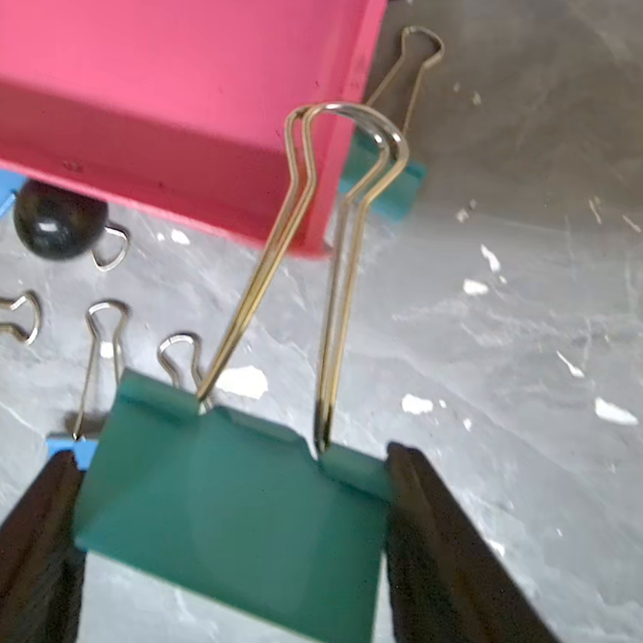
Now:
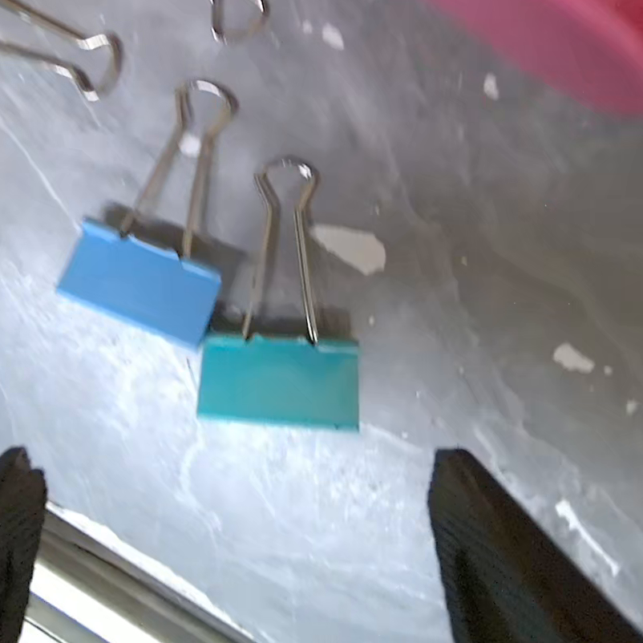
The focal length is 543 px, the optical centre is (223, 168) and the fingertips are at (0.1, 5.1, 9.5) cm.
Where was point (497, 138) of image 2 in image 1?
[311, 266]
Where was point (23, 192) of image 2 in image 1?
[2, 428]
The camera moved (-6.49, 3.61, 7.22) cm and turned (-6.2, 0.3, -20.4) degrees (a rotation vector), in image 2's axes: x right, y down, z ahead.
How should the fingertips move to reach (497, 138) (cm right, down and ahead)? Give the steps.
Same point in image 1: (311, 266)
Lens distortion: small
With the camera's turn undone = (311, 266) rotated by (6.2, -0.3, 20.4) degrees = (278, 231)
Parallax in x = 278 - 497 = -219 px
Pixels from centre = 278 - 223 = 55 px
Depth = (focal length * move right - pixels from centre * move ahead) / parallax = (543 * (-6.49) - 55 * 7.22) / (-219) = (-3524.07 - 397.1) / (-219) = -3921.17 / (-219) = 17.9 cm
Right of the camera = (x - centre x) * depth / focal length = (497 - 223) * 17.9 / 543 = 9.0 cm
Down from the camera = (y - centre y) * depth / focal length = (138 - 168) * 17.9 / 543 = -1.0 cm
Offset = (right, down, depth) - fingertips = (9.0, -1.0, 17.9) - (0.1, 5.1, 9.5) = (8.9, -6.1, 8.4) cm
Between the fingers? no
